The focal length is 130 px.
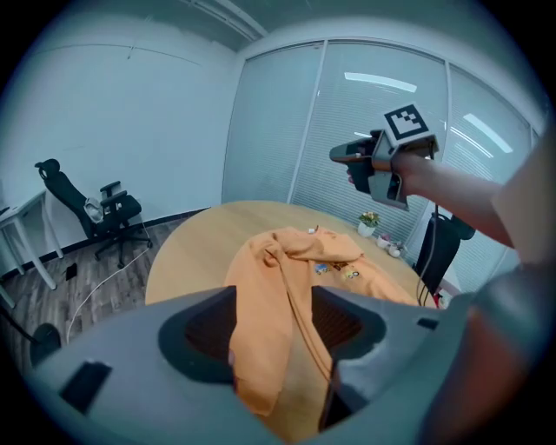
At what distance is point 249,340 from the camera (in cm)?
15.4

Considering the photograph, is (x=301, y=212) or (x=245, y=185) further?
(x=245, y=185)

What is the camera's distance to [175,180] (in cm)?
131.9

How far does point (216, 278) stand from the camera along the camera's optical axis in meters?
0.243

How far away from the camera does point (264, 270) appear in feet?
0.956

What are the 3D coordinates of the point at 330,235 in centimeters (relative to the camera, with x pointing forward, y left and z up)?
(52.5, -22.7, -6.0)

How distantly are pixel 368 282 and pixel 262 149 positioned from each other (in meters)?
1.399

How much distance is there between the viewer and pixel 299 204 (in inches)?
48.07

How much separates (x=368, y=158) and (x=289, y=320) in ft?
1.005

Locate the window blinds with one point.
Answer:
(347,129)

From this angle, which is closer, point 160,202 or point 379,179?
point 379,179

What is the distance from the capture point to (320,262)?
356 mm

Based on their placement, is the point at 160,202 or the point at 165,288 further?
the point at 160,202

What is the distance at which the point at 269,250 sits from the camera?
0.997ft

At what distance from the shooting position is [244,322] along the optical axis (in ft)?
0.582

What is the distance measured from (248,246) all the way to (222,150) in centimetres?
170.1

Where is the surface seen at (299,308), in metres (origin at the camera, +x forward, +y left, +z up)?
(0.213, -0.042, -0.161)

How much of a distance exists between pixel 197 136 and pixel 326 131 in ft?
4.663
